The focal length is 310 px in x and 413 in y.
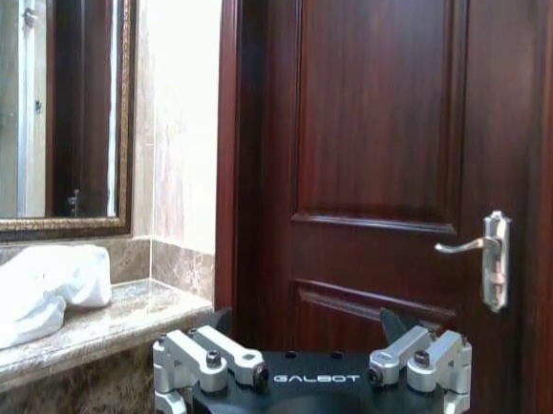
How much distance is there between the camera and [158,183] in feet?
3.871

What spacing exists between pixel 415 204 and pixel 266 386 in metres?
0.652

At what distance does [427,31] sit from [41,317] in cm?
96.8

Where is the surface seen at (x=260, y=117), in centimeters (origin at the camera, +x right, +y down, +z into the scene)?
(-4.7, -20.7, 96.9)

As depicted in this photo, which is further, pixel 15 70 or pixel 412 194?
pixel 15 70

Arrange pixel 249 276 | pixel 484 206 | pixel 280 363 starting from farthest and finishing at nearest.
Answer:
pixel 249 276 → pixel 484 206 → pixel 280 363

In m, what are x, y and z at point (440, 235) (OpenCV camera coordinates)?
(0.355, 0.045, 0.651)

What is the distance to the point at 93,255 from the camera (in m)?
0.860

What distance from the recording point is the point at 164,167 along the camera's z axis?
1158mm

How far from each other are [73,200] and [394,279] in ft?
6.136

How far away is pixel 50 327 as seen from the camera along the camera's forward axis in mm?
706

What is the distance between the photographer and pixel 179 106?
1.119m

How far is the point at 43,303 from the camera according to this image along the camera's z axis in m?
0.700

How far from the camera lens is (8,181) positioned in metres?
2.177

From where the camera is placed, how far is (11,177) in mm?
2181

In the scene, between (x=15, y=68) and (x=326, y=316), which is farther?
(x=15, y=68)

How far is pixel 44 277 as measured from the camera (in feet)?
2.388

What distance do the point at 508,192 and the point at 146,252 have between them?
1.105m

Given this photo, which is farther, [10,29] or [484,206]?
[10,29]

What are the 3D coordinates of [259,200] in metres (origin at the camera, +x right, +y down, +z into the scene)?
(-0.051, -0.015, 0.977)

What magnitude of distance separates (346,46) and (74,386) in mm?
876

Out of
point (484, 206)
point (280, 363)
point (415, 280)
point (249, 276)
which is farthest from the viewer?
point (249, 276)

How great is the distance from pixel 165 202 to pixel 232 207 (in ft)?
1.192
